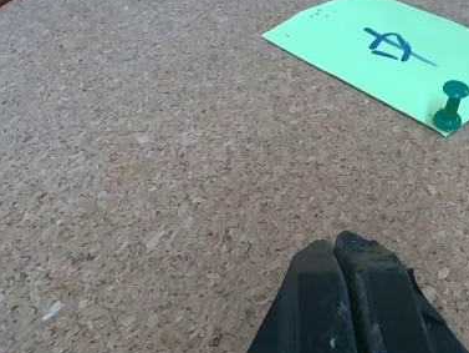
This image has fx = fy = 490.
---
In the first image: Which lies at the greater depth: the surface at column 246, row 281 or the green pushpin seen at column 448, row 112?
the green pushpin seen at column 448, row 112
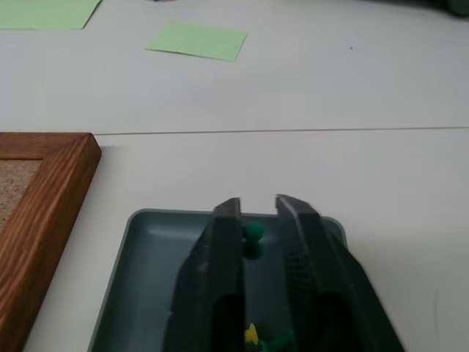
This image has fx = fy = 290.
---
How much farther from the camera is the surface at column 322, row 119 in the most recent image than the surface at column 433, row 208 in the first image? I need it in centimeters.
7.9 cm
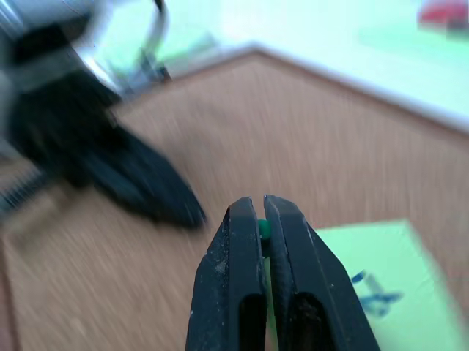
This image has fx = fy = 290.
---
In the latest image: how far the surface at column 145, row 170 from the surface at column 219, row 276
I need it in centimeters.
10.5 cm
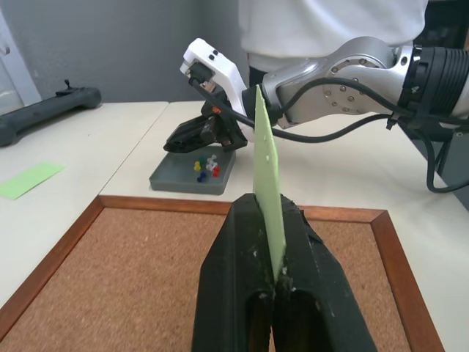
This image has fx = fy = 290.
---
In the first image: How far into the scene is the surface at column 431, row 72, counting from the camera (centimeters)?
15.0 cm
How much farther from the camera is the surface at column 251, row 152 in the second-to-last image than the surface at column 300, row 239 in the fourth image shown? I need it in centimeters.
13.5 cm
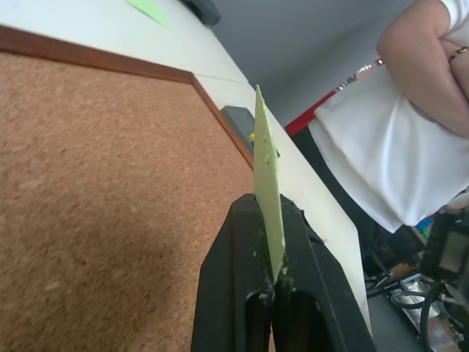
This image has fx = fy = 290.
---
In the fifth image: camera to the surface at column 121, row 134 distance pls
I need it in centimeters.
17.4 cm
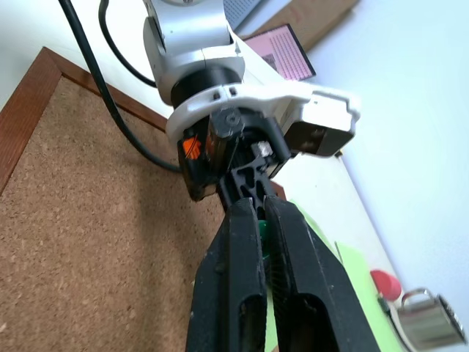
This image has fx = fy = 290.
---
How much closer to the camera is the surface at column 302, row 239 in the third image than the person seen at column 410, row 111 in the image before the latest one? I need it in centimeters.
52.7 cm
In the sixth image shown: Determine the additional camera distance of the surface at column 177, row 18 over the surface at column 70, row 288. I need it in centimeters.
3.4 cm
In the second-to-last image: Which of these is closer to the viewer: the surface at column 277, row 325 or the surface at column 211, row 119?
the surface at column 277, row 325
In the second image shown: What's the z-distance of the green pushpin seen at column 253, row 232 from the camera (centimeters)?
8.8 cm
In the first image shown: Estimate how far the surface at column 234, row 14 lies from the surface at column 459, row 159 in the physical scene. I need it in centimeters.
10.2 cm
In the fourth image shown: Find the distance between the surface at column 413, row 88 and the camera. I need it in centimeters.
23.9 cm
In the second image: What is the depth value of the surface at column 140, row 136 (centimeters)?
17.6 cm
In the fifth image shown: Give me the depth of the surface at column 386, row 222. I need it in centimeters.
68.8 cm
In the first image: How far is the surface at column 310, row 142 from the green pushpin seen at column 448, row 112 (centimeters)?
3.9 cm
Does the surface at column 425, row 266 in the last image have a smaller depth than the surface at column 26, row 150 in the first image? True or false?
false
